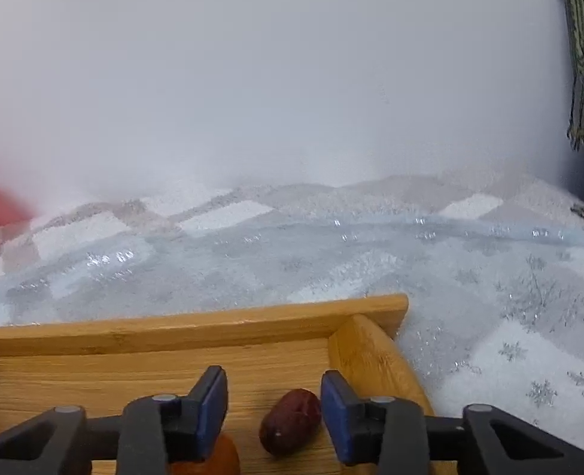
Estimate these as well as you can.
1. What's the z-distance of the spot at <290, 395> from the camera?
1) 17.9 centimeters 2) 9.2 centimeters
1) 17.9 centimeters
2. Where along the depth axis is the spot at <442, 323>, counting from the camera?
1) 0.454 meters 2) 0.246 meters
2) 0.246 meters
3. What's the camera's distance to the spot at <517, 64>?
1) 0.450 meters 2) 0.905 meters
1) 0.450 meters
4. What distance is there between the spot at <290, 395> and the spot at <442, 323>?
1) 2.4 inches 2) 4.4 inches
2) 4.4 inches
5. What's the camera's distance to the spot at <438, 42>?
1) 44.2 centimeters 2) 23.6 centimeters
1) 44.2 centimeters
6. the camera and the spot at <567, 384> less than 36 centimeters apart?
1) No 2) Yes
2) Yes
